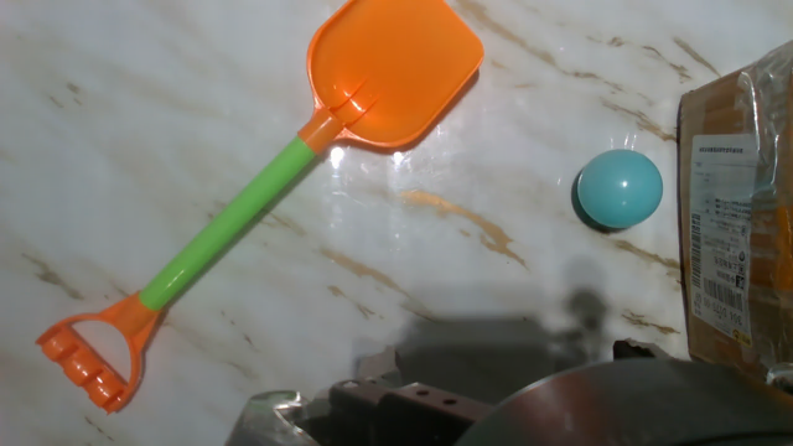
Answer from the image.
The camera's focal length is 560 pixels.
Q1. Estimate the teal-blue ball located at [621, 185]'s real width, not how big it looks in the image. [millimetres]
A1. 54

